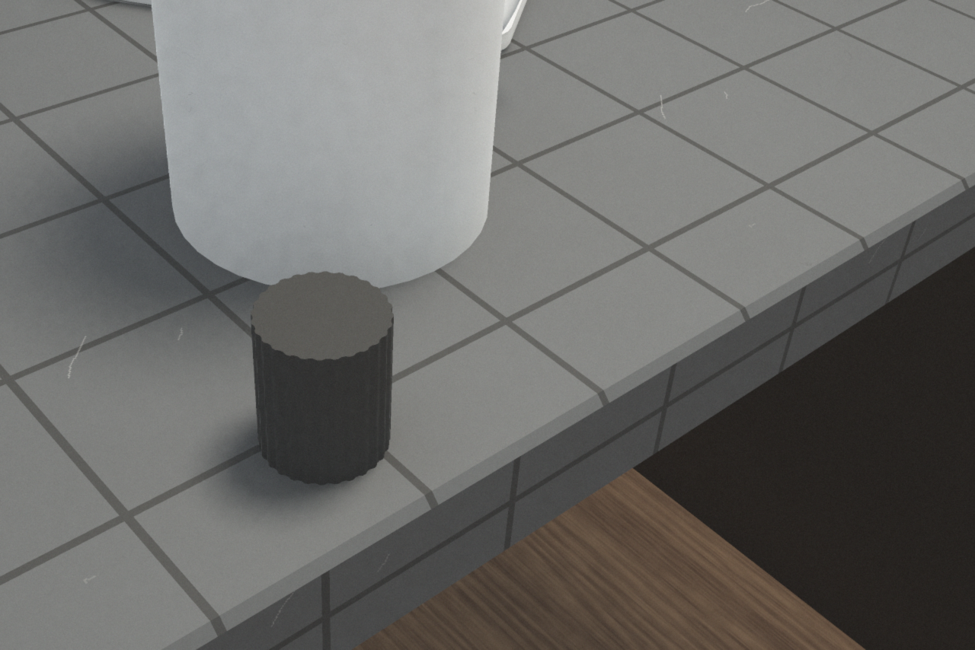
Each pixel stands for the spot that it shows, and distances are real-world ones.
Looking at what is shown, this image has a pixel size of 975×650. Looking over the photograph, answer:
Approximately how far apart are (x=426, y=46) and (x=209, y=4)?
41 millimetres

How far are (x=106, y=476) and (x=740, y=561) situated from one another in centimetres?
97.4

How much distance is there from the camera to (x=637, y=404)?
0.26 meters

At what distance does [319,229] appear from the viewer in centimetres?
26.2

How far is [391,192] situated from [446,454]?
5.7cm

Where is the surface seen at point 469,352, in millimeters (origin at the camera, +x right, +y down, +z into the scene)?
(-4, 6, 260)

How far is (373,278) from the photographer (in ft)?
0.90

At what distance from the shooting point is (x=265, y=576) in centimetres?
21.2

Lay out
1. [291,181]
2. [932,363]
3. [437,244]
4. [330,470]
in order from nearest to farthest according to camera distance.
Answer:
[330,470] → [291,181] → [437,244] → [932,363]

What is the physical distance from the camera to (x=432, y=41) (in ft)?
0.80

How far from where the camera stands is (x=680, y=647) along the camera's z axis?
1.06 meters

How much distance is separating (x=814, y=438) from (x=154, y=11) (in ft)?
2.77

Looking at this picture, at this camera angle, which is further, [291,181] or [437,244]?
[437,244]

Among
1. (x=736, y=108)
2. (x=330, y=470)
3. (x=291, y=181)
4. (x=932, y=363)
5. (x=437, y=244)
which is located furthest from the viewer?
(x=932, y=363)

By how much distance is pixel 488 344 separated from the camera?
263mm

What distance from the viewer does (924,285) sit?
2.900 ft

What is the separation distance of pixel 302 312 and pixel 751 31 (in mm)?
218

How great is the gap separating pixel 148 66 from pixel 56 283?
0.317 ft

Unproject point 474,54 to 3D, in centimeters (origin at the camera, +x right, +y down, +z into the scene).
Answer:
(-0.3, -5.4, 25.6)

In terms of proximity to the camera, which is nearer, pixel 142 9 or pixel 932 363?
pixel 142 9

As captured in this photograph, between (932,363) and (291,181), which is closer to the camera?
(291,181)

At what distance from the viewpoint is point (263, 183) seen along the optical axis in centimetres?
25.7

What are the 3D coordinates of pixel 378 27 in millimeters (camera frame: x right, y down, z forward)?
(-20, -55, 236)
